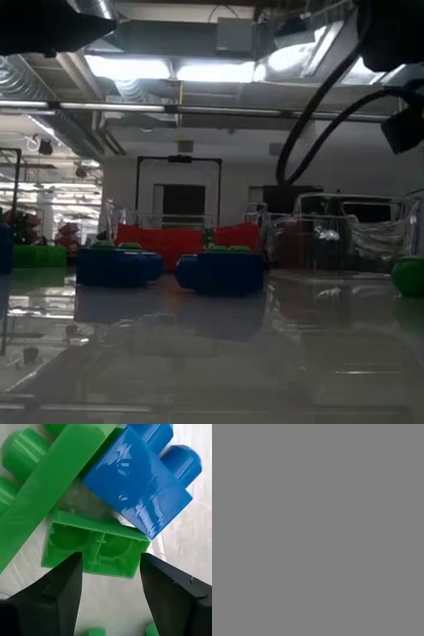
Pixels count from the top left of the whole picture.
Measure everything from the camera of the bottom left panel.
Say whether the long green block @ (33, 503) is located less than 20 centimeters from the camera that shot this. yes
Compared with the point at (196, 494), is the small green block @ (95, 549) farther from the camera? no
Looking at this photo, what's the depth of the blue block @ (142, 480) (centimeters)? 11 centimeters
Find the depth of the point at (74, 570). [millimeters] 78 millimeters
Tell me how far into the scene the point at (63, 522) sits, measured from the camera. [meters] 0.11 meters
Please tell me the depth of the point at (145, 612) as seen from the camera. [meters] 0.21 meters
